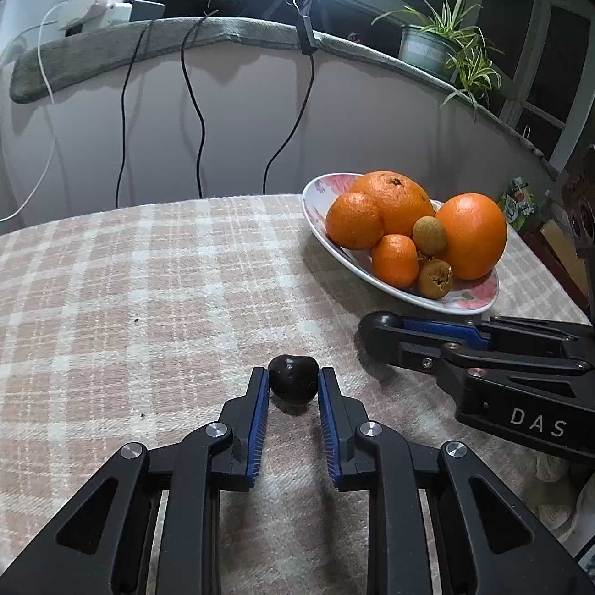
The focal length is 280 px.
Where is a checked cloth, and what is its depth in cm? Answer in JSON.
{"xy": [115, 297], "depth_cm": 14.8}
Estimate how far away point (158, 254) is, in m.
0.18
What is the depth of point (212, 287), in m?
0.17
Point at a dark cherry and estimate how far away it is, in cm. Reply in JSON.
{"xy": [292, 378], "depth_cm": 11.6}
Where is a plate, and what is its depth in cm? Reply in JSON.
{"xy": [468, 300], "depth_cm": 17.5}
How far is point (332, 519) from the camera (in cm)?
9.5
